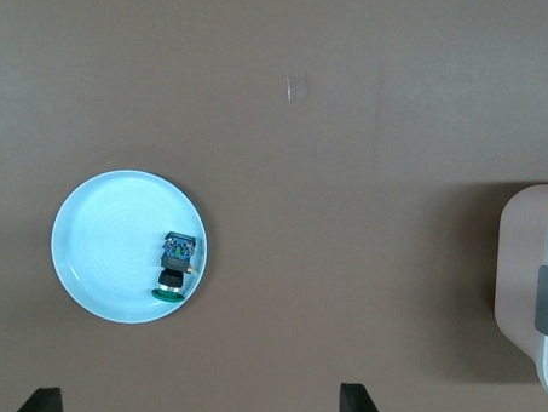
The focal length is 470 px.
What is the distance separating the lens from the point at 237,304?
1.898 ft

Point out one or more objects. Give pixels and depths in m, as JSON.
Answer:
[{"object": "light blue plate", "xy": [103, 233], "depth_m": 0.554}]

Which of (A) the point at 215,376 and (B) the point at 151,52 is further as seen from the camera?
(A) the point at 215,376

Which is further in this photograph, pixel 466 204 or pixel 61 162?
pixel 466 204

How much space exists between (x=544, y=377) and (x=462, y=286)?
151 millimetres

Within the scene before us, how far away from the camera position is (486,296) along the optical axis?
60.3 centimetres

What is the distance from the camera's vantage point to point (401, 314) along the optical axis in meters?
0.60

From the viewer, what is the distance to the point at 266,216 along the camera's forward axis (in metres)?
0.57

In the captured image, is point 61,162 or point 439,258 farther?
point 439,258

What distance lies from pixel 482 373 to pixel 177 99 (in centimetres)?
51.2

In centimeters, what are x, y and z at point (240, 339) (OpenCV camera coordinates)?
(-4.3, 16.8, 58.4)

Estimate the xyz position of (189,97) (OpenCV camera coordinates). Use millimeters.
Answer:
(-100, -127, 546)

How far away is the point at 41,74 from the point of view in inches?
20.80

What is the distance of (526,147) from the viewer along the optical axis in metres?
0.58

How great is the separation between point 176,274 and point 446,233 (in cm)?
33.2

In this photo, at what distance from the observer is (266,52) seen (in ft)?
1.80

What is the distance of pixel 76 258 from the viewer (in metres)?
0.56

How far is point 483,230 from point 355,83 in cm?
23.9
